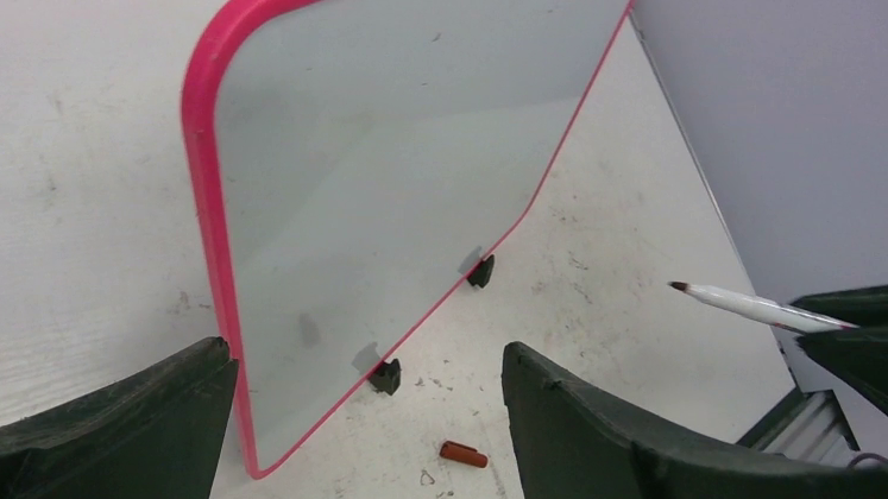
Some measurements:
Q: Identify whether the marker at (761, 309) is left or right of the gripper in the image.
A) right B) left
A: A
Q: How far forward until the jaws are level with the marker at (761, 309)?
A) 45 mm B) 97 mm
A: A
